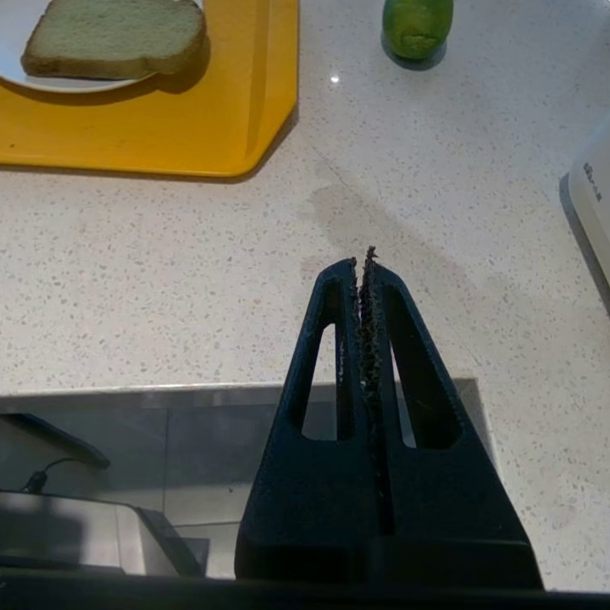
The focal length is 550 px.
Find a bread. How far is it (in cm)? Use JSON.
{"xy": [101, 39], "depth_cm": 43.7}
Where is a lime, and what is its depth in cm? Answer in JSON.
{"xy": [409, 28], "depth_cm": 47.0}
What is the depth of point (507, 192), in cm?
44.9
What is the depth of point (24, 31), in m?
0.459
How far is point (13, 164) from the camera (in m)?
0.402
